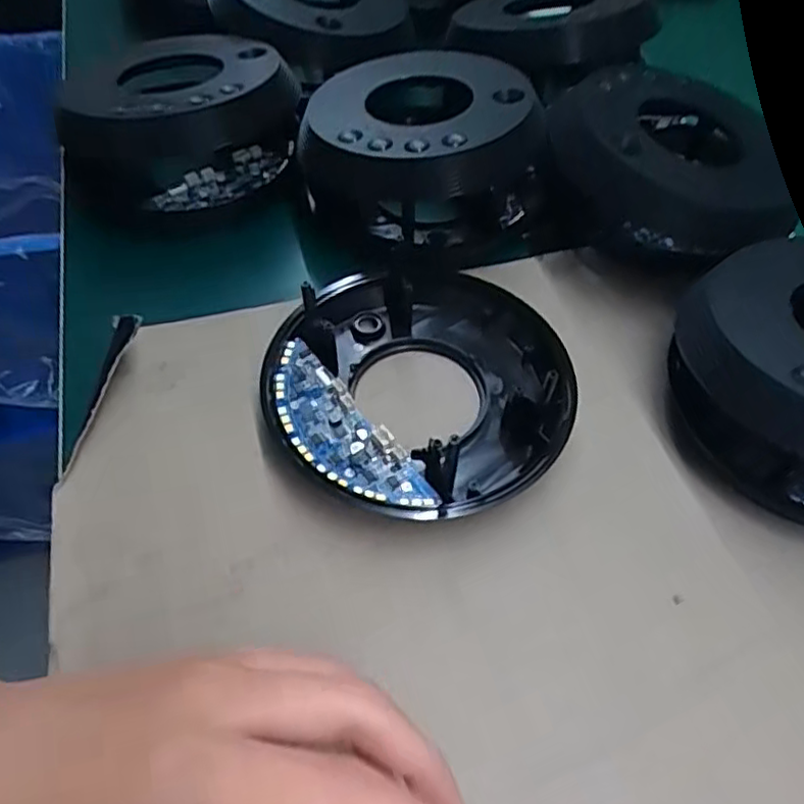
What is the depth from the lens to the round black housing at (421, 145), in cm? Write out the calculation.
Edges: (296, 154), (544, 154)
True span across the view ≈ 13.1 cm
Apparent span = 544 − 296 = 248 px
Focal length ≈ 670 px
Depth = focal length × true span / apparent span = 670 × 13.1 / 248 = 35.4 cm
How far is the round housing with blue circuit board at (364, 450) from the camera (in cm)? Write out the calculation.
Edges: (260, 395), (578, 395)
True span across the view ≈ 13.6 cm
Apparent span = 578 − 260 = 318 px
Depth = focal length × true span / apparent span = 670 × 13.6 / 318 = 28.7 cm
